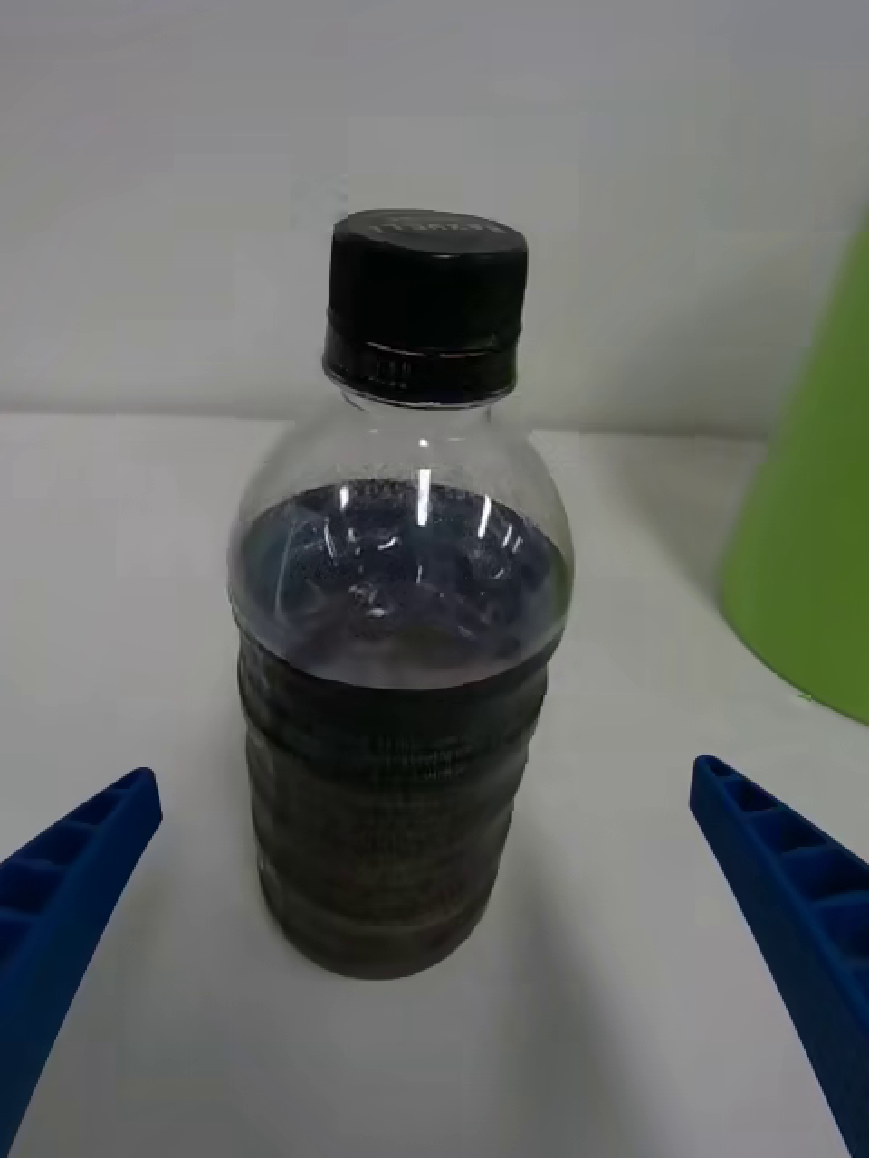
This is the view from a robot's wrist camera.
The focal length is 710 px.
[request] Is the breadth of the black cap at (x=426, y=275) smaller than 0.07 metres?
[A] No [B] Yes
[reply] B
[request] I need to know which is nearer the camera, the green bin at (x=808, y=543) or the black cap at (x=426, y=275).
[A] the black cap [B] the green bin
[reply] A
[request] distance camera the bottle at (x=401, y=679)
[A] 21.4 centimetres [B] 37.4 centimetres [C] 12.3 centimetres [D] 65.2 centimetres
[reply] C
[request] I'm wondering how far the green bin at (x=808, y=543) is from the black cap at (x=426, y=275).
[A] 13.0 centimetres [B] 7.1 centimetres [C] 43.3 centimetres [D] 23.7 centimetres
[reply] D
